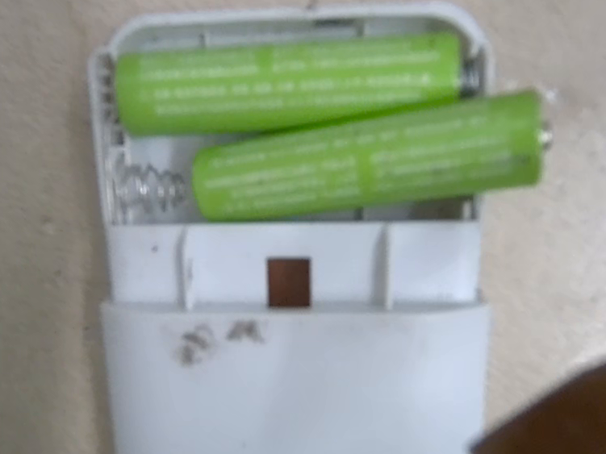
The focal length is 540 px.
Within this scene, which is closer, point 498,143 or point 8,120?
point 498,143

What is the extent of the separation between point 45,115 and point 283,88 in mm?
40

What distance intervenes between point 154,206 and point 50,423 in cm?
4.4

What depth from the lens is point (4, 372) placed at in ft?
0.294

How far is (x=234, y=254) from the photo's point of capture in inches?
2.76

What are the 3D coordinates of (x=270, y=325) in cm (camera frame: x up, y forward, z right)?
(-1.2, 6.8, -0.4)

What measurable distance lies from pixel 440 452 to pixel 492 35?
5.4cm

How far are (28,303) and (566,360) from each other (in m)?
0.087

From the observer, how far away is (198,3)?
0.266ft

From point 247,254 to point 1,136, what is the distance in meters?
0.045

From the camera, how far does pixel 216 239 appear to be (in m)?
0.070

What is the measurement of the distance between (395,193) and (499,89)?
0.082 feet

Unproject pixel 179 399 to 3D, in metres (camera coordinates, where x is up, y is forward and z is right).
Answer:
(-0.021, 0.069, -0.016)

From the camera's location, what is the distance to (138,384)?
70 mm

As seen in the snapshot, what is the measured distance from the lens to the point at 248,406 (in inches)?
2.73

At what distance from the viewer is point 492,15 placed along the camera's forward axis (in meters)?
0.079

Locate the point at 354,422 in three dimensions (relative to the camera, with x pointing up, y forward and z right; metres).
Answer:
(-0.024, 0.069, 0.007)

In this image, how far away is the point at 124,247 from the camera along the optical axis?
0.233ft

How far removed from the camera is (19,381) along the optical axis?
0.090m
